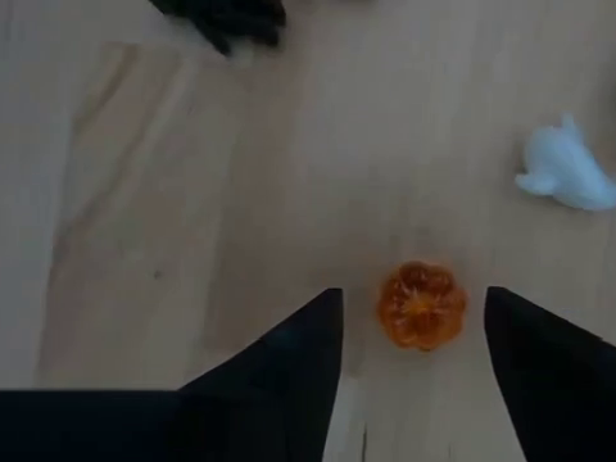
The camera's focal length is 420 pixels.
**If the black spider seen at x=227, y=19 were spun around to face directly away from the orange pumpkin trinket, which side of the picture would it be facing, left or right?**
left

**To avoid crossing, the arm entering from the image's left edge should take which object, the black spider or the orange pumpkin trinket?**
the black spider

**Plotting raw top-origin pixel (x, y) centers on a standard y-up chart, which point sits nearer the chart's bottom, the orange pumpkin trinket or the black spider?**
the black spider

